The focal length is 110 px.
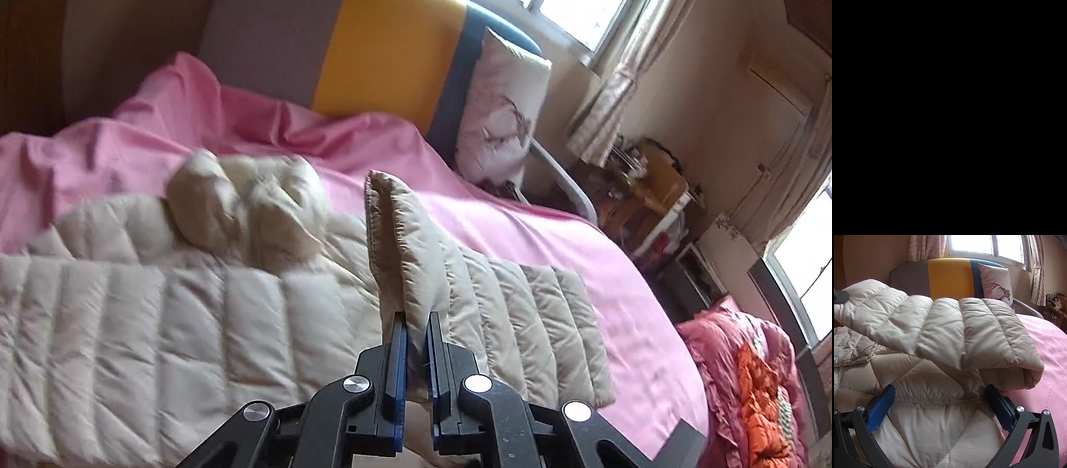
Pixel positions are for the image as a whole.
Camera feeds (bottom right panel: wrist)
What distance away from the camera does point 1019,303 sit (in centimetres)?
82.7

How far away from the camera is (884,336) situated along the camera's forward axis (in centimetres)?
8.1

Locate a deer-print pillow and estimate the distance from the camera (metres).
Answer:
[995, 281], 0.756 metres

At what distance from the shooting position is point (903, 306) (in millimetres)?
109

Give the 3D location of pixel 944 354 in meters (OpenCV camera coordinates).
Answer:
(-0.004, 0.003, 0.084)

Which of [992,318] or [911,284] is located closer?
[992,318]

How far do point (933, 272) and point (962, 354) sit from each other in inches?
39.26

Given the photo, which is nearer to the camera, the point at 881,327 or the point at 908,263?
the point at 881,327

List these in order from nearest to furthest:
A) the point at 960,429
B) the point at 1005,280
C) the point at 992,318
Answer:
the point at 960,429 < the point at 992,318 < the point at 1005,280

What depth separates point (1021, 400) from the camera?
13.5 centimetres

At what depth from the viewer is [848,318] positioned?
0.238ft

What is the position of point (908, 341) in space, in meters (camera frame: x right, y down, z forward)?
(-0.033, -0.008, 0.085)

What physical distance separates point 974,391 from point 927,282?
98.3 centimetres

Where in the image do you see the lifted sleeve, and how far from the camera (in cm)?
(940, 328), 9.5 cm

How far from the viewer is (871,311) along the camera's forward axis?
0.284 ft

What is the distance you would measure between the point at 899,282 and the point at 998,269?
90.2cm

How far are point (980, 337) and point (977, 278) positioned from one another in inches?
38.94

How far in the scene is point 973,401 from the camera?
10.3 cm

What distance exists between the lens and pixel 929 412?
9.5cm
